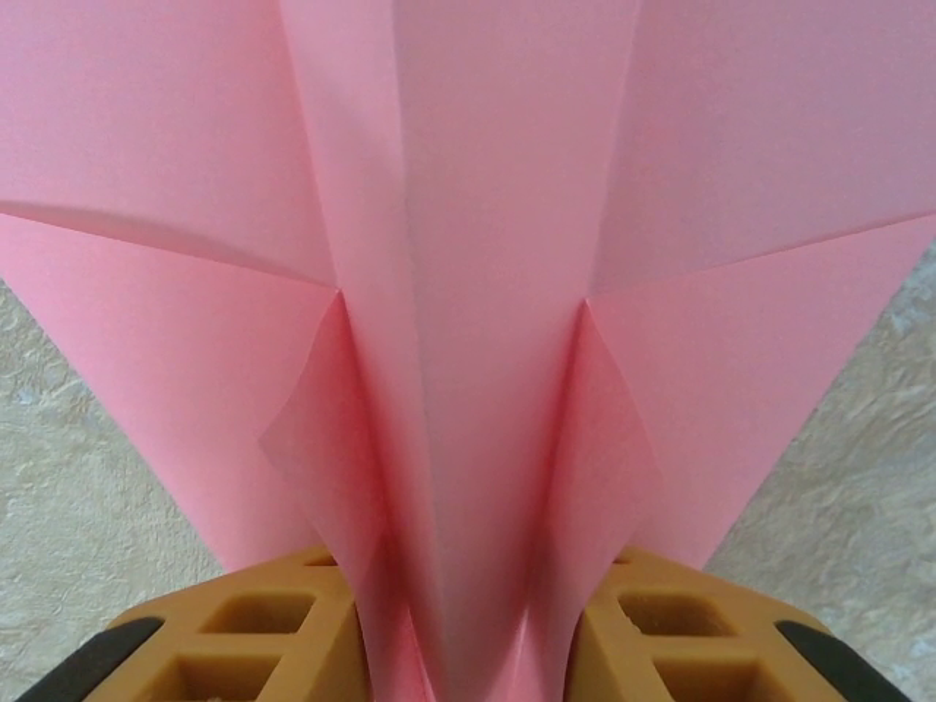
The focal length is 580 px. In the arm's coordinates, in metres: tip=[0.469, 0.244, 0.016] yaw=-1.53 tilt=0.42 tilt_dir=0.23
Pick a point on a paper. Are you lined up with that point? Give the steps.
Paper: at (476, 293)
Spot straight below the gripper: (468, 555)
Offset right in the image: about 0.003 m
Offset up in the image: about 0.042 m
Image right, in the arm's axes = (cos(yaw), sin(yaw)) = (cos(-1.53), sin(-1.53)) = (0.041, -0.999)
Image up, in the arm's axes = (-sin(yaw), cos(yaw)) = (0.999, 0.041)
Move = offset right * image right + offset up * image up = 0.003 * (0.041, -0.999) + 0.042 * (0.999, 0.041) = (0.042, -0.001) m
Target = tip + move = (0.469, 0.244) + (0.042, -0.001) = (0.511, 0.243) m
Length of the move = sqrt(0.042^2 + (-0.001)^2) = 0.042 m
Lined up (within 0.02 m)? 0.042 >= 0.02, so no
